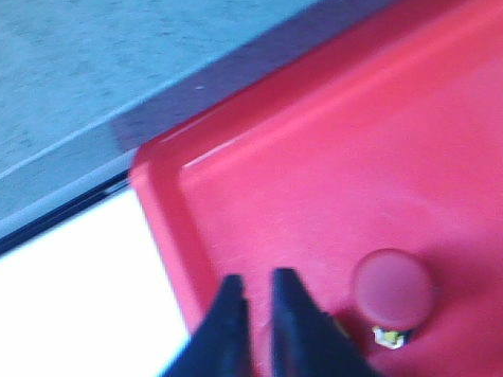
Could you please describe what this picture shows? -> A tilted close-up shows a red tray-like surface with a raised rim, a round reddish object resting in it, blurry dark gripper fingers at the bottom, a speckled grey surface at the upper left and a bright white area at the lower left.
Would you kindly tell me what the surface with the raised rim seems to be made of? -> It seems to be made of smooth plastic.
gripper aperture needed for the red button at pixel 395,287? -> Probably around 4 cm.
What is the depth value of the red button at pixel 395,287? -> I'd say 24 cm.
